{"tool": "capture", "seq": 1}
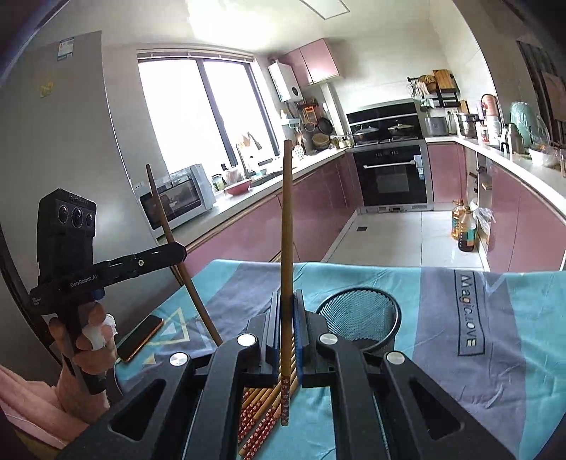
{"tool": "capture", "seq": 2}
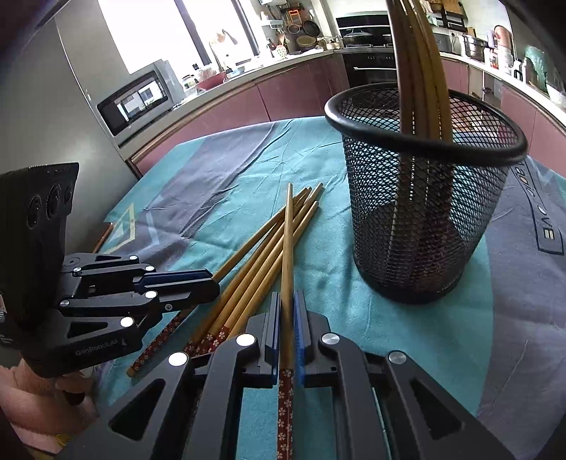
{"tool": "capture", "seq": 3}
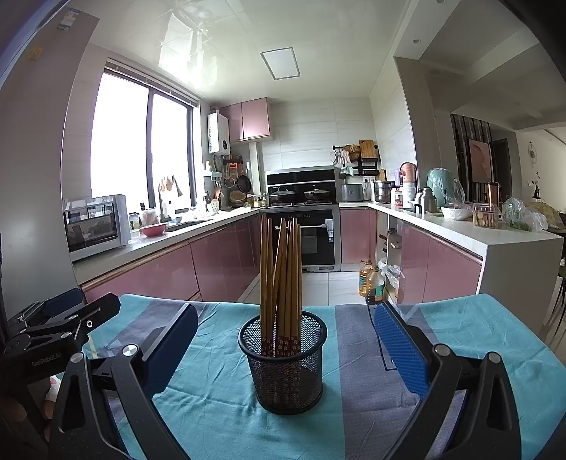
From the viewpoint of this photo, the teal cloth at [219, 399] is 0.7 feet away.
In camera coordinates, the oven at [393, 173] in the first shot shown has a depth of 6.6 feet.
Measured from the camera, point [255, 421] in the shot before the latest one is 0.3 feet away.
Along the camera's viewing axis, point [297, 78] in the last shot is 6.3 feet out.
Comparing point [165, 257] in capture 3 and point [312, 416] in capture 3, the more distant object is point [165, 257] in capture 3.
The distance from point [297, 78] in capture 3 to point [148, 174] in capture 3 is 6.1 feet.
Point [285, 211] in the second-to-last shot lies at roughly 0.6 feet from the camera.
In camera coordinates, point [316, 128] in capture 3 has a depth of 8.6 feet.
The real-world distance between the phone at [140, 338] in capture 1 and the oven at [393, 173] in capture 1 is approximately 7.8 feet.
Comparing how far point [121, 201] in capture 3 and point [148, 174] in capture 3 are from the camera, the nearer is point [121, 201] in capture 3.
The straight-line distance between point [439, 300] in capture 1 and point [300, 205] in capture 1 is 4.1 feet.
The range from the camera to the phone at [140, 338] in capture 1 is 1.2 feet.
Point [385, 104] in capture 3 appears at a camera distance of 5.9 feet.
